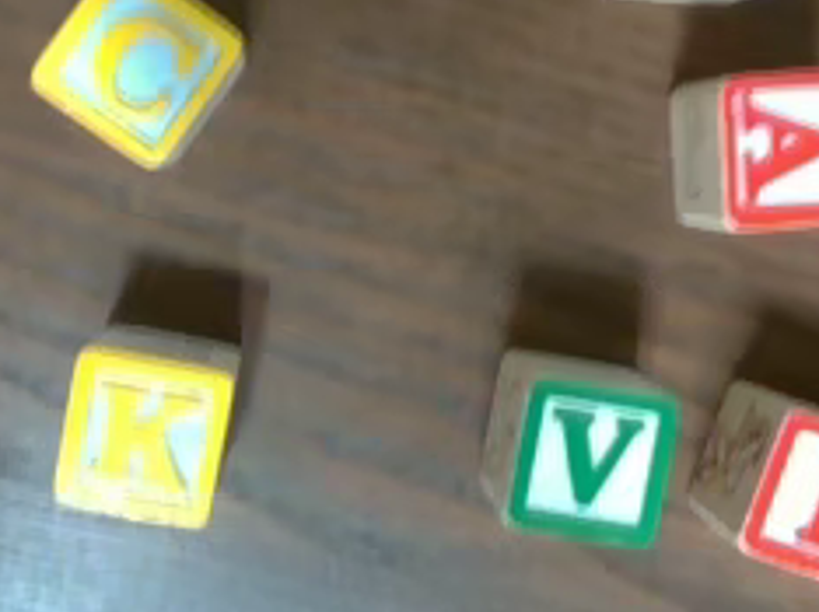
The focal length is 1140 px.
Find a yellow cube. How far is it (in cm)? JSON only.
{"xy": [134, 71], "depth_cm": 21.1}
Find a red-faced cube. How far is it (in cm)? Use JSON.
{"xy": [764, 127], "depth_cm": 21.7}
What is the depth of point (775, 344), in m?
0.251
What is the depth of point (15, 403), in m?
0.244
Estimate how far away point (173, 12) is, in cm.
21.1
